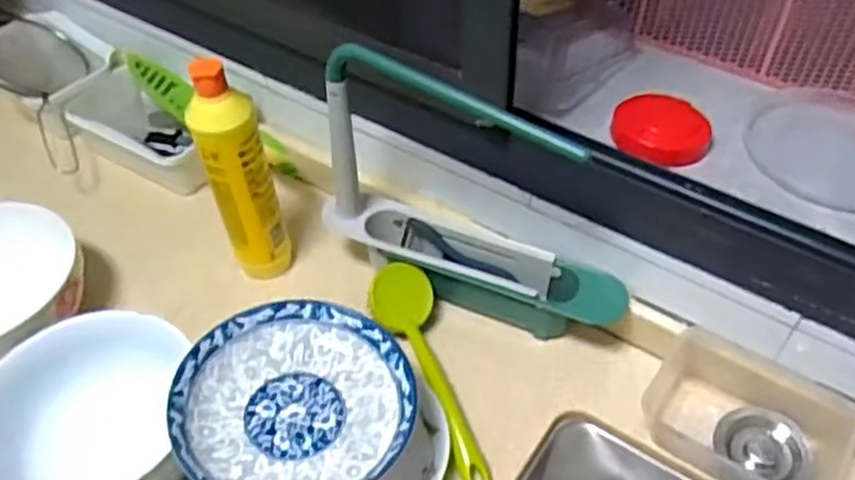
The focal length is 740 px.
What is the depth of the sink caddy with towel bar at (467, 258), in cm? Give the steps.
Endpoints: (330, 152), (630, 295)
Physical size: about 30.8 cm
Size in pixels = sqrt((630 - 330)^2 + (295 - 152)^2) = 332 px
Depth = focal length * physical size / size in pixels = 740 * 30.8 / 332 = 68.7 cm
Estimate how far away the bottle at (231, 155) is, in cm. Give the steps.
Endpoints: (198, 58), (280, 275)
Physical size: about 22.1 cm
Size in pixels = sqrt((280 - 198)^2 + (275 - 58)^2) = 232 px
Depth = focal length * physical size / size in pixels = 740 * 22.1 / 232 = 70.5 cm
